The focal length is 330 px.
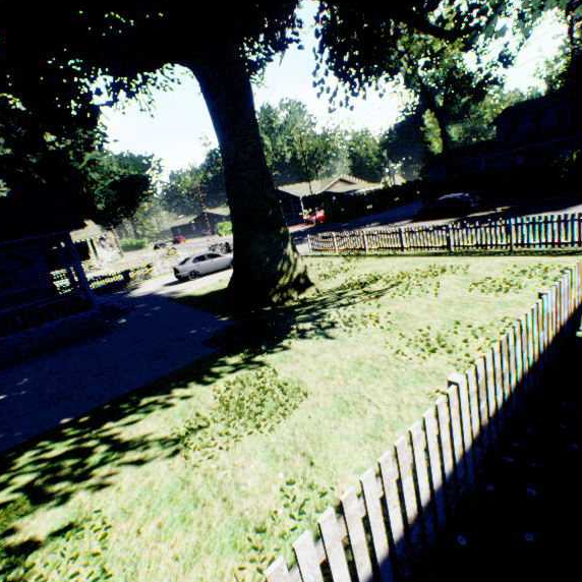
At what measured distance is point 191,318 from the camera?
13433mm

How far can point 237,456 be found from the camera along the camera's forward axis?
522 cm

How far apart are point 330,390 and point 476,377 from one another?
3203 millimetres

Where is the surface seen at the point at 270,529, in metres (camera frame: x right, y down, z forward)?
(-0.24, 2.79, 3.85)

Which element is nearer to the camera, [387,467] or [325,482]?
[387,467]

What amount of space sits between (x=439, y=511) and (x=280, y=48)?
17407 millimetres

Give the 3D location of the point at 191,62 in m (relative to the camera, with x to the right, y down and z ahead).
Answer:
(-3.56, -8.22, 11.74)

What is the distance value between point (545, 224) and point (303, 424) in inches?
479

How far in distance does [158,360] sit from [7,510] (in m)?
7.82

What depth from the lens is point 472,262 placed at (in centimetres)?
1264

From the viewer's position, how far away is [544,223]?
38.9 ft

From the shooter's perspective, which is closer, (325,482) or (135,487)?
(325,482)

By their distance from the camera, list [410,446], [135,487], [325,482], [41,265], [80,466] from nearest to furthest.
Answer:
[410,446] → [325,482] → [135,487] → [80,466] → [41,265]

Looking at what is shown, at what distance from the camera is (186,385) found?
26.1ft

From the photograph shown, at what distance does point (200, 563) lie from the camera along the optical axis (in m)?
3.72

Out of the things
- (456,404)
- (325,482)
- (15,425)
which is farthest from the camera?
(15,425)

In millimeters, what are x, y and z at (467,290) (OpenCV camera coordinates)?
(5434, -16, 9870)

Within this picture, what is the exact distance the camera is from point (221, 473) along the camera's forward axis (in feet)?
16.2

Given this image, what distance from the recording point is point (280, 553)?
11.9 feet

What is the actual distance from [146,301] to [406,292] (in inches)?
578

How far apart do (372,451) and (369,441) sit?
0.69 feet

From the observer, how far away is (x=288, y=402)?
249 inches

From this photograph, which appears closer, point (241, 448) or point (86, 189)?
point (241, 448)
